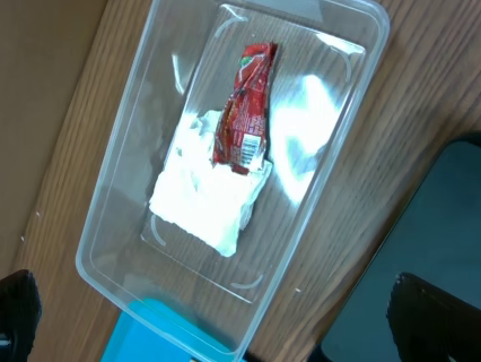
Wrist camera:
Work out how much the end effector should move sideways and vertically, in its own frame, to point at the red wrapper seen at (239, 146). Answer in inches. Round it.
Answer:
The gripper should go 1 inch right and 3 inches down.
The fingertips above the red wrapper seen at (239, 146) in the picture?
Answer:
No.
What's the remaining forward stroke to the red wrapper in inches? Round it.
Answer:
10 inches.
